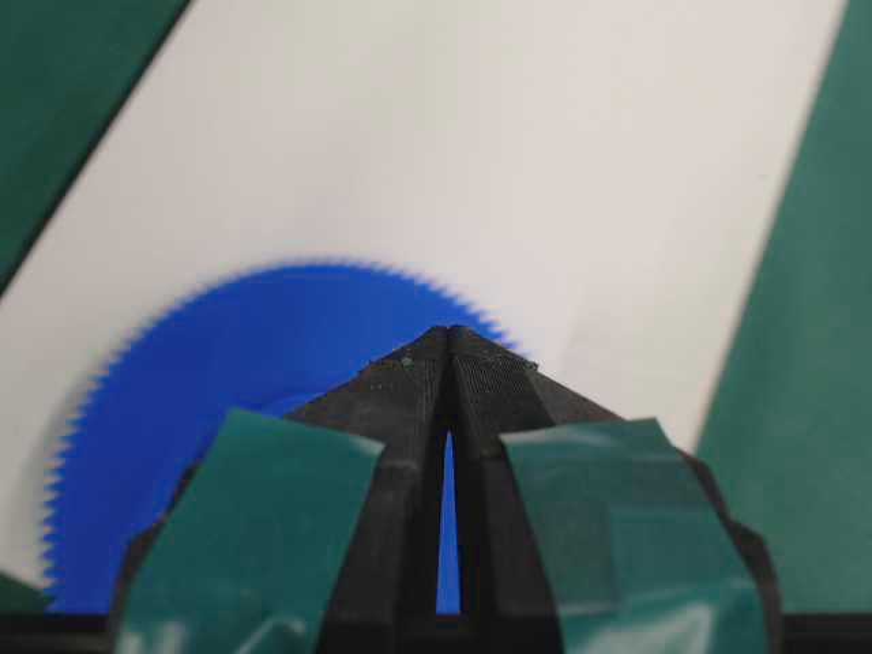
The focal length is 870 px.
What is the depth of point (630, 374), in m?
0.269
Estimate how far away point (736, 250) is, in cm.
28.0
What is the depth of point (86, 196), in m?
0.265
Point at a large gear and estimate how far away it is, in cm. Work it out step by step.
Pixel: (233, 380)
Edge pixels: (46, 524), (404, 275)
Size in the image = √((404 - 46)² + (524 - 275)²) = 436 px
Real size ≈ 12.5 cm
Depth = focal length × real size / size in the image = 870 × 12.5 / 436 = 24.9 cm
